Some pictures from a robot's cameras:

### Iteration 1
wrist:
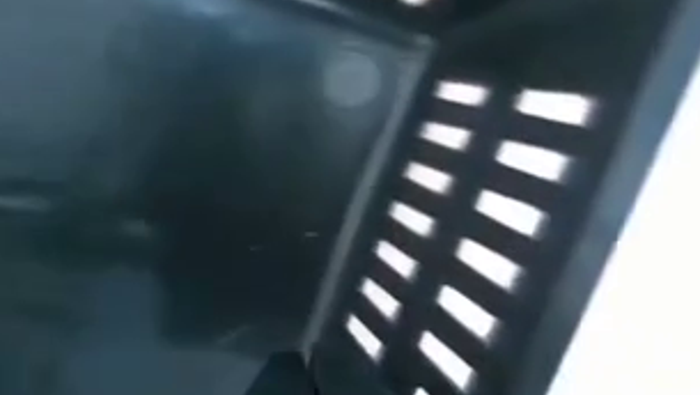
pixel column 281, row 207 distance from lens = 16.1 cm
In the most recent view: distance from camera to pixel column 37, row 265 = 15.1 cm
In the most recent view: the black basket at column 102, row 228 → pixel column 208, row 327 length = 3.2 cm

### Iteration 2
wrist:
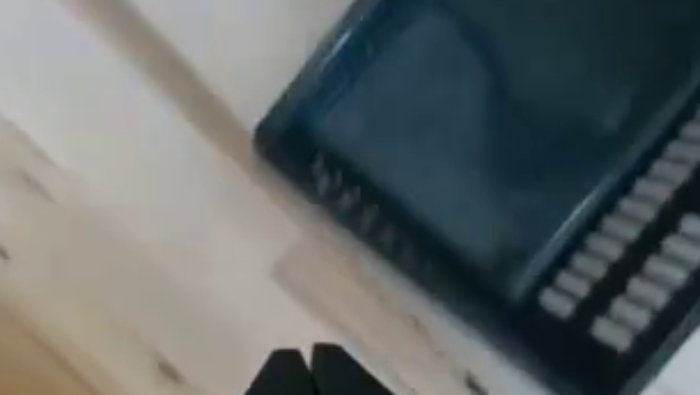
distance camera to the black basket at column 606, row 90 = 27.9 cm
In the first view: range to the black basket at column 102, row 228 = 15.4 cm
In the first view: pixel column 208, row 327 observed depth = 16.1 cm
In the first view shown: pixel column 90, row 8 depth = 14.6 cm
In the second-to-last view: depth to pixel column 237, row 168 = 15.8 cm
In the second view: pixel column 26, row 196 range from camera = 24.4 cm
